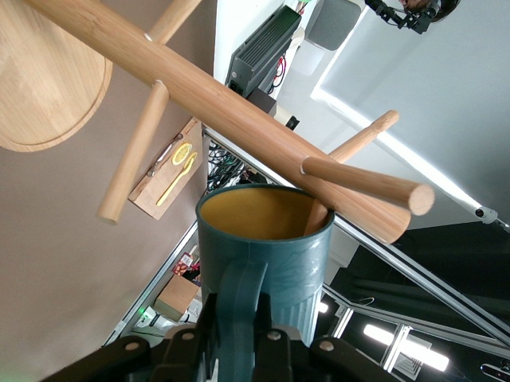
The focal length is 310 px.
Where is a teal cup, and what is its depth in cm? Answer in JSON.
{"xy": [256, 250], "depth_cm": 14.9}
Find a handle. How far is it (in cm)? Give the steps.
Position in the image: (243, 276)
Opposite edges: (217, 318), (252, 322)
Span in the image = √((252 - 217)² + (322 - 318)²) = 35 px
Actual span ≈ 1.6 cm
Distance from the camera = focal length · actual span / span in the image = 310 · 1.6 / 35 = 14.2 cm
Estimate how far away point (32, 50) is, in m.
0.236
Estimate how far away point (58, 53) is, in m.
0.258
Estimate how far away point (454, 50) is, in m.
2.236
